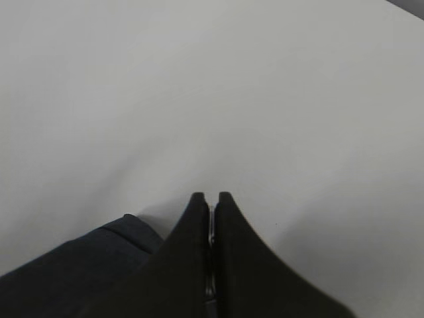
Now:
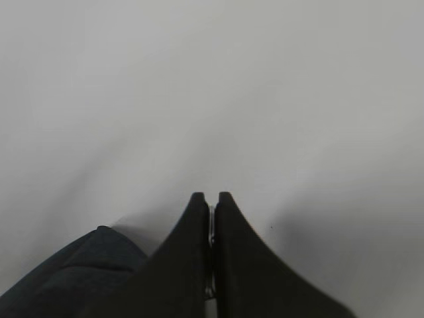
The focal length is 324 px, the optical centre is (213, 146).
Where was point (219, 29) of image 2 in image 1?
[235, 50]
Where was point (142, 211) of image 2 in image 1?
[162, 203]
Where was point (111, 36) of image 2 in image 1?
[139, 50]
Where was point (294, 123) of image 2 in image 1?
[297, 134]
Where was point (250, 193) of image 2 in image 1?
[256, 192]
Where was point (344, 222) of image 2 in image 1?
[335, 220]
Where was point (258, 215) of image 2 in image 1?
[263, 211]
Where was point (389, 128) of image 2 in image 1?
[377, 142]
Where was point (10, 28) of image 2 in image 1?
[46, 37]
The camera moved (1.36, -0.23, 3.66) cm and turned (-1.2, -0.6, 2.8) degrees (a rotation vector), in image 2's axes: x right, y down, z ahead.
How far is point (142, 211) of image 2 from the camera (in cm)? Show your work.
In image 1: (162, 203)
Lens distortion: small
Without the rotation = (162, 203) rotated by (1.2, 0.6, -2.8) degrees = (168, 198)
Disparity in x = 168 - 142 = 26 px
Pixels from centre = 168 - 213 = -45 px
Depth = (focal length * move right - pixels from centre * move ahead) / disparity = (324 * 1.36 - (-45) * 3.66) / 26 = (440.64 - (-164.7)) / 26 = 605.34 / 26 = 23.3 cm
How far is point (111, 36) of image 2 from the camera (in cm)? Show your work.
In image 1: (139, 50)
Lens distortion: small
Without the rotation = (139, 50) rotated by (1.2, 0.6, -2.8) degrees = (137, 46)
Disparity in x = 137 - 111 = 26 px
Pixels from centre = 137 - 213 = -76 px
Depth = (focal length * move right - pixels from centre * move ahead) / disparity = (324 * 1.36 - (-76) * 3.66) / 26 = (440.64 - (-278.16)) / 26 = 718.8 / 26 = 27.6 cm
